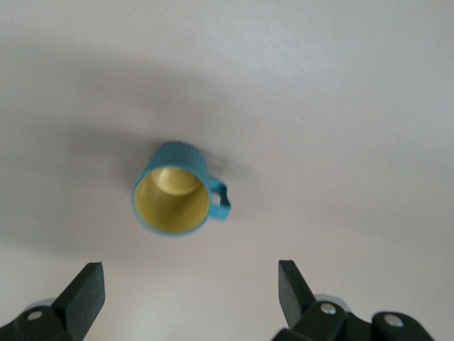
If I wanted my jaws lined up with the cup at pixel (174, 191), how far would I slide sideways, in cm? Something like 3.6 cm to the left.
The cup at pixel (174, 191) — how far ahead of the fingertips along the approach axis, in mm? 233 mm.
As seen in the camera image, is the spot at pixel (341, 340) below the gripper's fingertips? Yes.
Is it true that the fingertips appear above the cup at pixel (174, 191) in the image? No.
